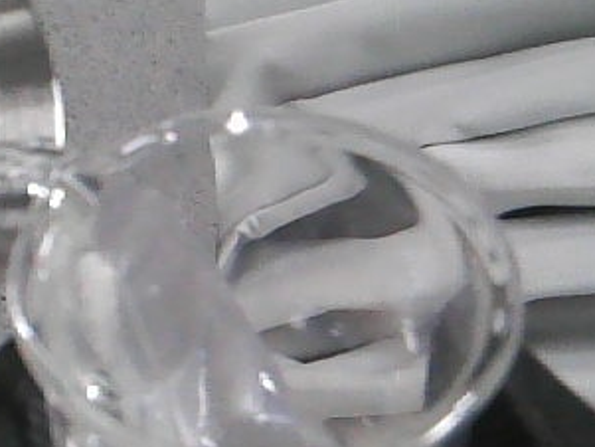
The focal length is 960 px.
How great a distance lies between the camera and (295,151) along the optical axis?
112mm

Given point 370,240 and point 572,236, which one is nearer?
point 370,240

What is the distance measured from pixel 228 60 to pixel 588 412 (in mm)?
508

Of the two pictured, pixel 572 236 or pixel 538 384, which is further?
pixel 572 236

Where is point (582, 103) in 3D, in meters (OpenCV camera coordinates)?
(0.144, -0.061, 0.491)

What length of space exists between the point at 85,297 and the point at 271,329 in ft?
0.144

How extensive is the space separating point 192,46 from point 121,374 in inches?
17.73

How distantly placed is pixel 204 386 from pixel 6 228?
41 millimetres

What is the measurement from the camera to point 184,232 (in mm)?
124

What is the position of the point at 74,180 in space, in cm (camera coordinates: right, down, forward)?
(-2.7, -0.5, 11.5)

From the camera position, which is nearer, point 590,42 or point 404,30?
point 590,42

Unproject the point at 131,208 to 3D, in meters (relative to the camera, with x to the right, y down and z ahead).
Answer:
(-0.020, -0.002, 0.116)

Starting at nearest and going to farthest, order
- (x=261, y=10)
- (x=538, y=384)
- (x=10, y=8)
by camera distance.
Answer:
(x=538, y=384)
(x=10, y=8)
(x=261, y=10)

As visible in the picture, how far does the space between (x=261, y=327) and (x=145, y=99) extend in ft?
1.224

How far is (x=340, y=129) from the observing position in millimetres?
112

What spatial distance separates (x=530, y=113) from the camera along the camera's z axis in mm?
501

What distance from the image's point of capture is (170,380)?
0.477ft

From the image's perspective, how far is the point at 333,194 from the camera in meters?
0.118

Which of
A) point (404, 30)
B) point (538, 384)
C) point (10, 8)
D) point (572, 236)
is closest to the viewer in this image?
point (538, 384)

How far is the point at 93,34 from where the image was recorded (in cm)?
46.3

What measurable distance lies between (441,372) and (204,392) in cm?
4.5

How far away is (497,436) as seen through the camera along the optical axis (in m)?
0.095

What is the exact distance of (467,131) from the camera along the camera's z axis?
51.3 centimetres
